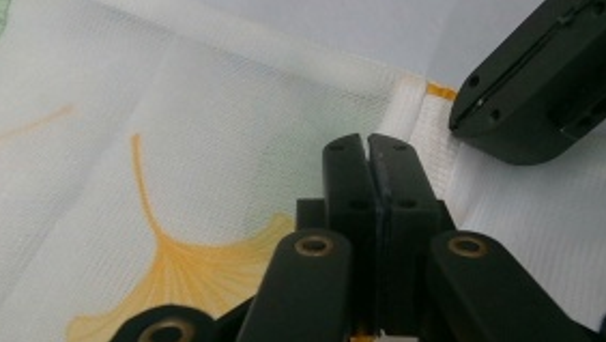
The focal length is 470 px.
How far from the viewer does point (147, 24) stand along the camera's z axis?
13.6 cm

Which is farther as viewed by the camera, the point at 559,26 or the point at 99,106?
the point at 99,106

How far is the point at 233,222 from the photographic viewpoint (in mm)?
110

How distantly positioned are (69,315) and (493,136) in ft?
0.330

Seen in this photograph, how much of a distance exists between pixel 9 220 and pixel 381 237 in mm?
95

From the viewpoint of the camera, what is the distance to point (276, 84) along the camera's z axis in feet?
0.407

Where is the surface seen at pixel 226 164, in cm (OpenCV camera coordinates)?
(-1.9, -0.1, 11.6)

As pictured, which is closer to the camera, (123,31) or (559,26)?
(559,26)

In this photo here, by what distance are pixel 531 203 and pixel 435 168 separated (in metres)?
0.024

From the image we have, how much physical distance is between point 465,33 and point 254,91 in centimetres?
6.1

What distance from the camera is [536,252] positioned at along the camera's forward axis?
0.100m

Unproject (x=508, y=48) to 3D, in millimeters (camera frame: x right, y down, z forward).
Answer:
(45, -27, 99)

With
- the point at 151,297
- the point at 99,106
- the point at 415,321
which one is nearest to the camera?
the point at 415,321

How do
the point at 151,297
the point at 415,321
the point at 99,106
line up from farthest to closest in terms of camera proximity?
the point at 99,106 → the point at 151,297 → the point at 415,321

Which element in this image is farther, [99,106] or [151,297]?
[99,106]

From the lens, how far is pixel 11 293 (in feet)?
0.354

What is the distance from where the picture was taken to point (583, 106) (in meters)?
0.089

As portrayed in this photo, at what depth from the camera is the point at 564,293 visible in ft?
0.291

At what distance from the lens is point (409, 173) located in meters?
0.077

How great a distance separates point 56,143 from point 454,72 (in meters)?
0.105

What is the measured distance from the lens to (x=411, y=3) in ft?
0.440

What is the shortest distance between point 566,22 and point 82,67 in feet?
0.391

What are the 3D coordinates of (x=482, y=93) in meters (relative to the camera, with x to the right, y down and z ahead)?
(0.040, -0.017, 0.101)
